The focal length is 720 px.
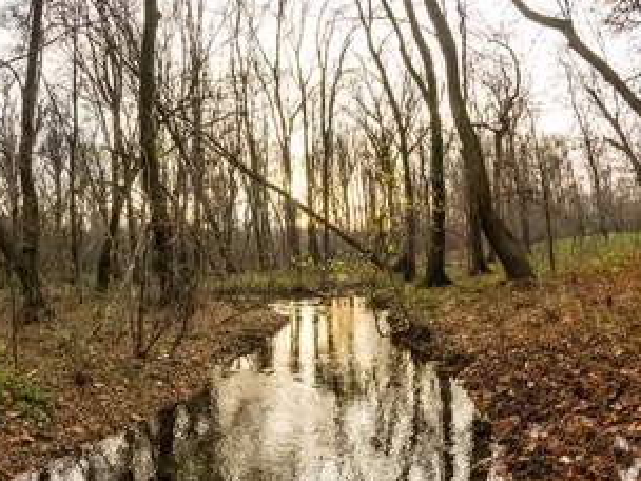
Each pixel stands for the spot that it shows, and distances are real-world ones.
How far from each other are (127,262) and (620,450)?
6812mm

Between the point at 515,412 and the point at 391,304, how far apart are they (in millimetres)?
10676

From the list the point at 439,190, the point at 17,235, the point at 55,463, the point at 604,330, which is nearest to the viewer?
the point at 55,463

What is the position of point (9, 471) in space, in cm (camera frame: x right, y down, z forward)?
(-300, 222, 687)

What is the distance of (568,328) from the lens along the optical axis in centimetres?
1044

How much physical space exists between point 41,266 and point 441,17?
10377 millimetres

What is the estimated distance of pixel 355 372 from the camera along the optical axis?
11.7 metres

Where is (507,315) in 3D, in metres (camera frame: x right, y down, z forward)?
(3.20, 1.28, 12.83)

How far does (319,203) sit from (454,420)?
1247 inches

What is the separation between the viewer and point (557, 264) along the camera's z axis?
2215 cm

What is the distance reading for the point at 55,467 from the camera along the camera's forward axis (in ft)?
23.5

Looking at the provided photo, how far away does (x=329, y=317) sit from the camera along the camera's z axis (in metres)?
19.3

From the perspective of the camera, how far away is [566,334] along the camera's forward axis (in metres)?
10.1

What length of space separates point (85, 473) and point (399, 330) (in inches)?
342

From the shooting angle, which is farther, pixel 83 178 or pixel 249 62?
pixel 249 62

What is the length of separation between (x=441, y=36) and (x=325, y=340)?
7128 millimetres

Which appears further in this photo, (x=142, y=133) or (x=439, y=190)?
(x=439, y=190)

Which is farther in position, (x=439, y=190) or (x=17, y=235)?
(x=439, y=190)

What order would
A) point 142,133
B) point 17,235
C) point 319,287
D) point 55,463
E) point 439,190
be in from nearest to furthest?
point 55,463, point 142,133, point 17,235, point 439,190, point 319,287

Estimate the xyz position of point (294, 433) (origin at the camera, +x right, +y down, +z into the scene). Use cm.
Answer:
(-32, 223, 848)

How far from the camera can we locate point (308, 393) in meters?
10.4

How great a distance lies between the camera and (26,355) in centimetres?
1070

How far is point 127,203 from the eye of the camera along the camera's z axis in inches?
413
